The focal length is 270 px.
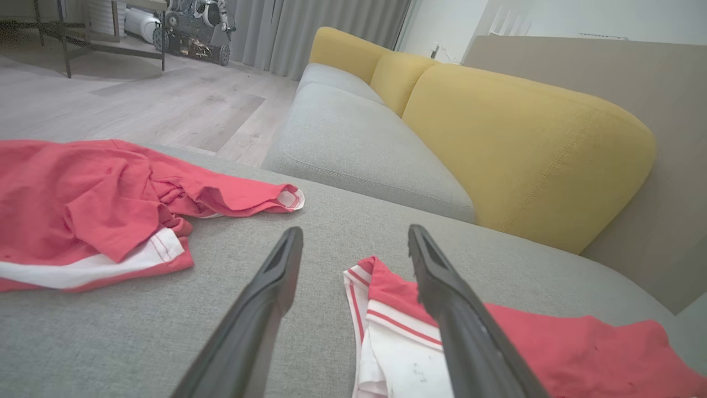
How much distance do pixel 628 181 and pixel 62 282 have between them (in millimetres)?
978

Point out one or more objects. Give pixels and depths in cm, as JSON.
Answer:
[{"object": "wooden floor", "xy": [137, 99], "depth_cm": 138.6}]

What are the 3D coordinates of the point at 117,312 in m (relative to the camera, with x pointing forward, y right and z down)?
(0.180, -0.164, 0.070)

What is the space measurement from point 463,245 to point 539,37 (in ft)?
4.113

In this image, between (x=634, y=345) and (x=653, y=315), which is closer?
(x=634, y=345)

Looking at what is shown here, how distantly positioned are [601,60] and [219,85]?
230.1 cm

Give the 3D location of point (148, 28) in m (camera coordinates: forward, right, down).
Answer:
(2.402, -1.910, -1.707)

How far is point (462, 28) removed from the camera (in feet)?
5.799

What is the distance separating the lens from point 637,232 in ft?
2.164

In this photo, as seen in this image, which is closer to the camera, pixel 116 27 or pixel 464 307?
pixel 464 307

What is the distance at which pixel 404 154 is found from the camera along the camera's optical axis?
0.771 metres

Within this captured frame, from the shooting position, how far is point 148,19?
2.411 m

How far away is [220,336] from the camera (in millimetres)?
62

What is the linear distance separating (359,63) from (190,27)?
5.449 ft

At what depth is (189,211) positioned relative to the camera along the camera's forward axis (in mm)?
260

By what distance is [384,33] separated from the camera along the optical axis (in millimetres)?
3230

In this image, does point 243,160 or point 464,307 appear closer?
point 464,307

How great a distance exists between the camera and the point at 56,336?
15.8 centimetres
